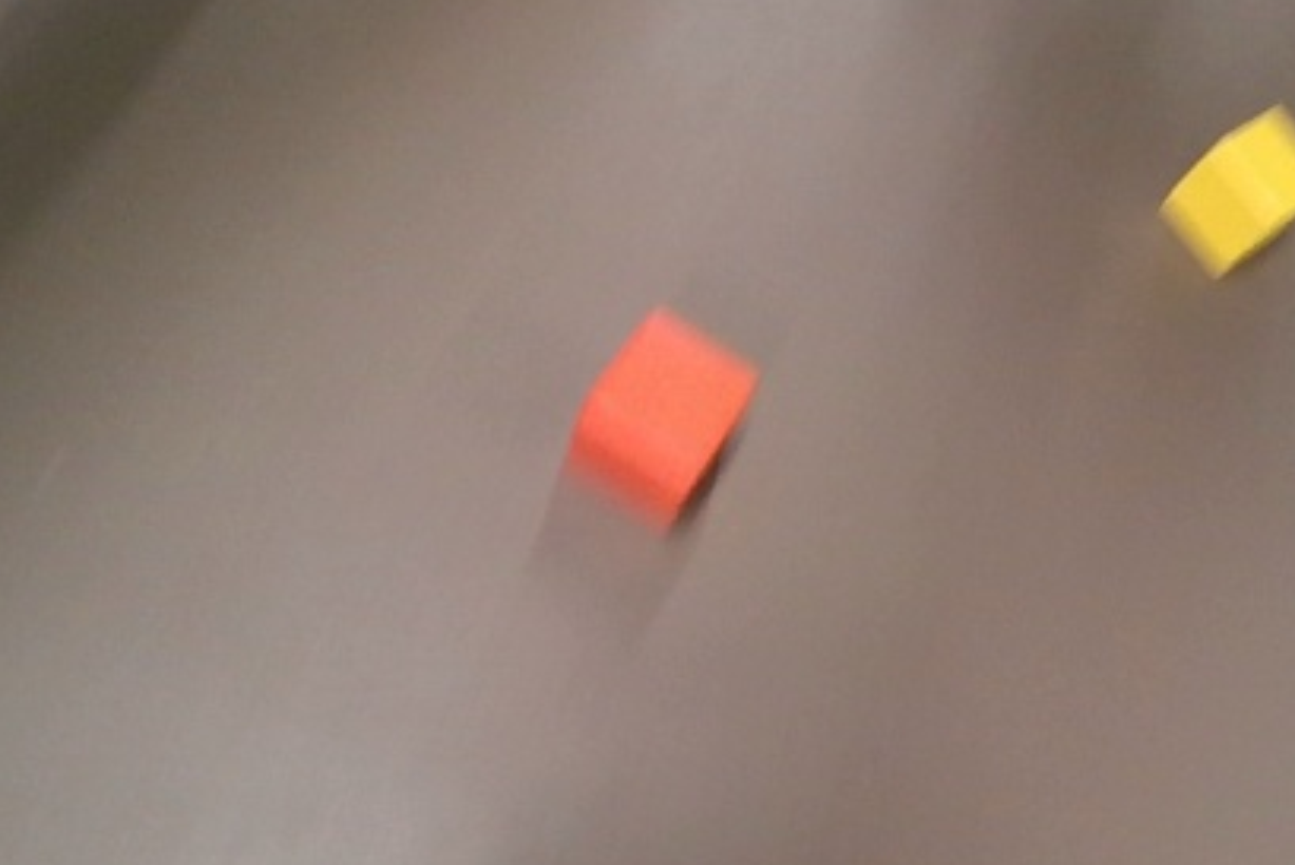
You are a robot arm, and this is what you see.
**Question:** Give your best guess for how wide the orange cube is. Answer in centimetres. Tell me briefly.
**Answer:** About 5.2 cm.

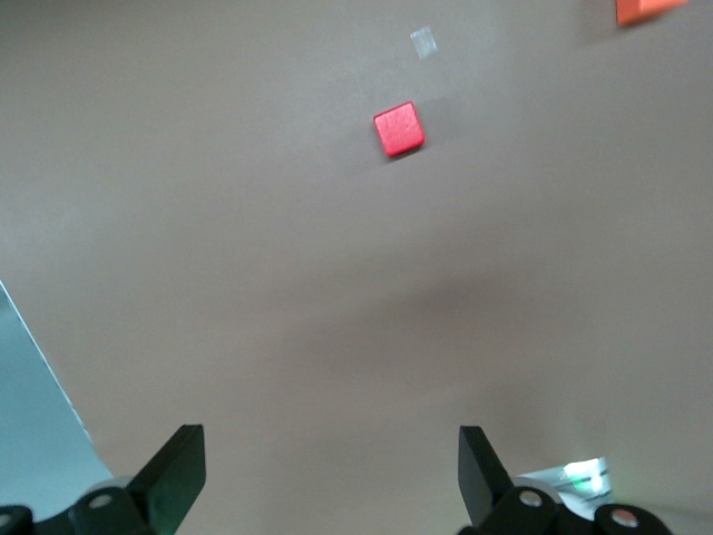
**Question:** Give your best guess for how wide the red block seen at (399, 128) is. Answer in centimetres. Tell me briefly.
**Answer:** About 4.8 cm.

